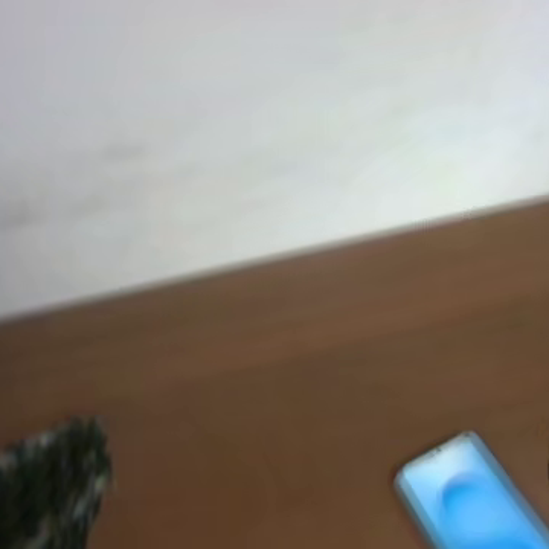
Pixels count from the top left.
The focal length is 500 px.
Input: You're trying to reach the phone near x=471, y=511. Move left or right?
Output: right
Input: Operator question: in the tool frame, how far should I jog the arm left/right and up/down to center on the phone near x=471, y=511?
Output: 10.1cm to the right, 25.3cm down
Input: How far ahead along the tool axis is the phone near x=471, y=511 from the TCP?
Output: ~18.6cm
